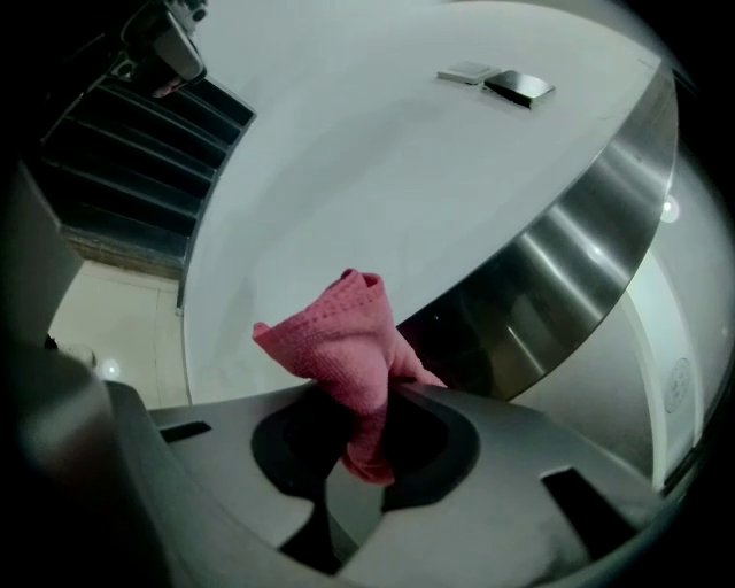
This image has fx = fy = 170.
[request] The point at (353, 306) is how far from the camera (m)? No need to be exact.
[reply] The point at (353, 306) sits about 0.07 metres away.
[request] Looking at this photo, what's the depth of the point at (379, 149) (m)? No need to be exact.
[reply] Close to 0.19 metres.
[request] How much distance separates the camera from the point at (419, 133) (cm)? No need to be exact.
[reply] It's 17 centimetres away.
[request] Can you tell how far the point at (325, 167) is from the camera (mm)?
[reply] Maybe 235 millimetres.
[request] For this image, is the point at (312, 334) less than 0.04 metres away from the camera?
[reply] nope
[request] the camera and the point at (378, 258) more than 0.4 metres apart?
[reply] nope
